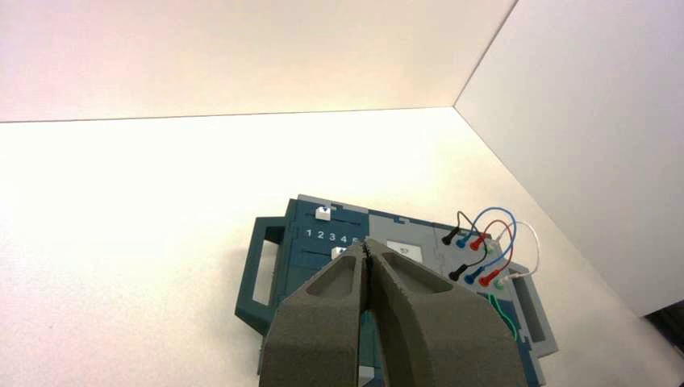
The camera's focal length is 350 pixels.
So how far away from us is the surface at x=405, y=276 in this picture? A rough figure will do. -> Approx. 10 cm
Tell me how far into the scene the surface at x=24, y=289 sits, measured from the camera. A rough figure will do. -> Approx. 38 cm
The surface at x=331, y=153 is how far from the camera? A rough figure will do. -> Approx. 66 cm
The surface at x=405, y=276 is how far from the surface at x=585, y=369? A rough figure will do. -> Approx. 60 cm
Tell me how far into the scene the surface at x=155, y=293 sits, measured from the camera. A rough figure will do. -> Approx. 41 cm
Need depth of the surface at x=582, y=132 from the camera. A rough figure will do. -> Approx. 66 cm
